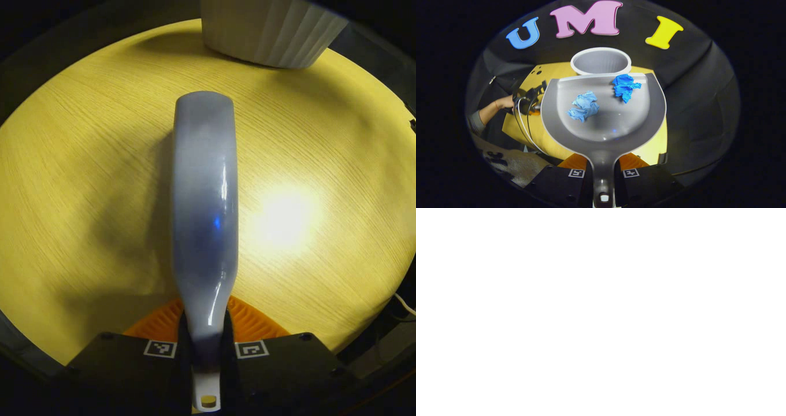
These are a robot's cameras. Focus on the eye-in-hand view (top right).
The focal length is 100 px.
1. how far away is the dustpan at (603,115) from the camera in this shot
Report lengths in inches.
6 inches.
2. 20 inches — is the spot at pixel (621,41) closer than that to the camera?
Yes.
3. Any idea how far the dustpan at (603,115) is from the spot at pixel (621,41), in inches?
15 inches.
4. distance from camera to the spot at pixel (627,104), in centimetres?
15 centimetres.
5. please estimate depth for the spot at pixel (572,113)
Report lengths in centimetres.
15 centimetres.
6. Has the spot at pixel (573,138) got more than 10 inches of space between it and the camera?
No.
